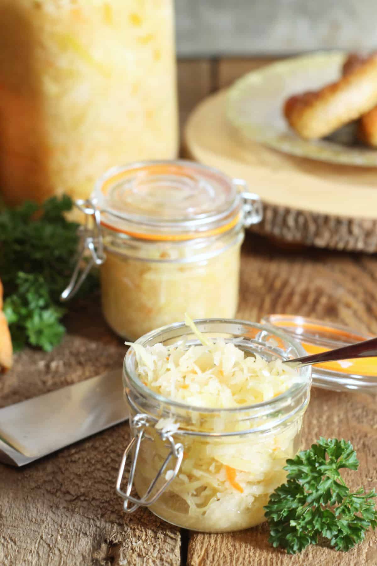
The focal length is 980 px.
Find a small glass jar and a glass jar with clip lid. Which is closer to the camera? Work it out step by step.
Small glass jar: pixel (211, 439), depth: about 44.3 cm
Glass jar with clip lid: pixel (165, 243), depth: about 55.8 cm
Depths: 44.3 < 55.8
Closer to the camera: small glass jar
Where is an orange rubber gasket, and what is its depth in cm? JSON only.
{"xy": [163, 236], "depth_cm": 55.6}
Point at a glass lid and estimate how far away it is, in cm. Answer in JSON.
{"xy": [167, 200], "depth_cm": 57.9}
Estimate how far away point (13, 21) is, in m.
0.632
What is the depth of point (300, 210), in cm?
66.6
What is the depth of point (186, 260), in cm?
56.4
